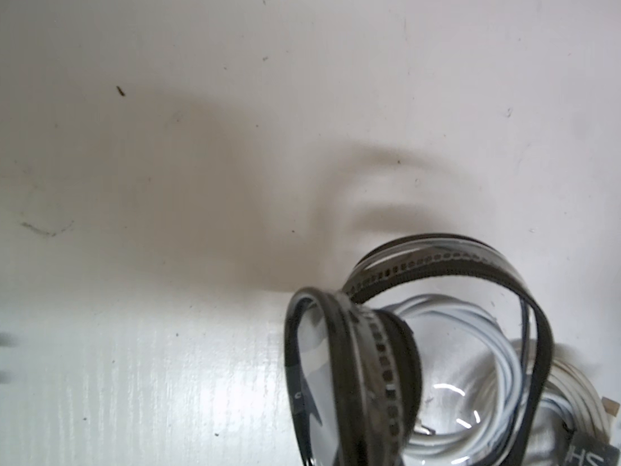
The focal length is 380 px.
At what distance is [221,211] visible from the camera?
150 mm

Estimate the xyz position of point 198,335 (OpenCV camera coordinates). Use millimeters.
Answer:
(-42, 37, 154)

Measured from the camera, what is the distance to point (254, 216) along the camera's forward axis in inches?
5.95

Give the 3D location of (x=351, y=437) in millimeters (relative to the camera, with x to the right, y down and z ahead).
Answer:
(8, 38, 73)

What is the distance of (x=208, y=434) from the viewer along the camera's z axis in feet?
0.520

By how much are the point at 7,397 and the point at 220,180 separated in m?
0.102

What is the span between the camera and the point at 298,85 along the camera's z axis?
0.147 m

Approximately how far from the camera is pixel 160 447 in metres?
0.157

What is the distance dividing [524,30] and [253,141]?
0.126m

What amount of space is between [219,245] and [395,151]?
79 mm

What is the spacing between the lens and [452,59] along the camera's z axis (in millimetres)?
152

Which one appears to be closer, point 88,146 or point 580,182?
point 88,146

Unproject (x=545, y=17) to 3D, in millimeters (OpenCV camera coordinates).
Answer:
(105, -90, 155)

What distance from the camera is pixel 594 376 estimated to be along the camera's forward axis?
18.1cm

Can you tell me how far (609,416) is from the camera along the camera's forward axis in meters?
0.161

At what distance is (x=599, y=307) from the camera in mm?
176

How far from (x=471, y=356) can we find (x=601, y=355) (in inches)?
3.25

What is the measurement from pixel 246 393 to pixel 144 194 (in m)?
0.082

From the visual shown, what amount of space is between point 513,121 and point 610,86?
0.056 metres
